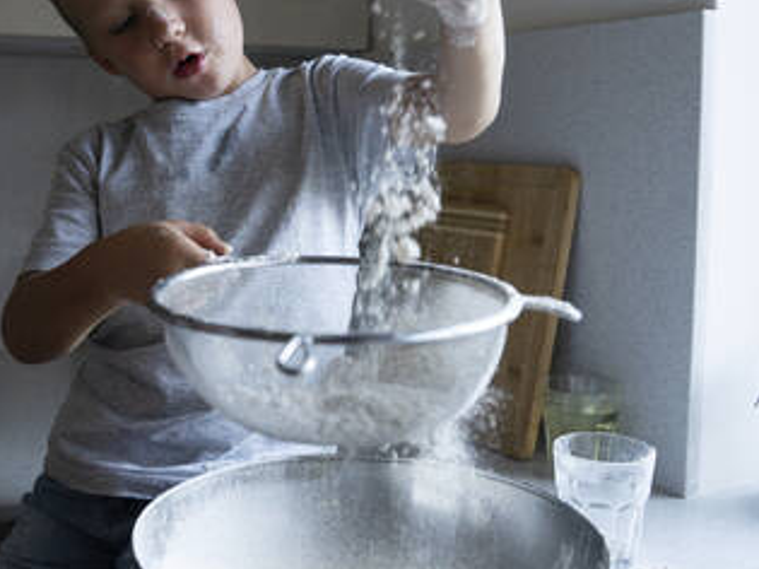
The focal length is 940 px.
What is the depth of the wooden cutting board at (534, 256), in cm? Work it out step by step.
Endpoints: (560, 161), (512, 459)
Real size ≈ 34.5 cm
Size in the image = sqrt((560 - 512)^2 + (459 - 161)^2) = 302 px
Distance = focal length * real size / size in the image = 940 * 34.5 / 302 = 107.4 cm
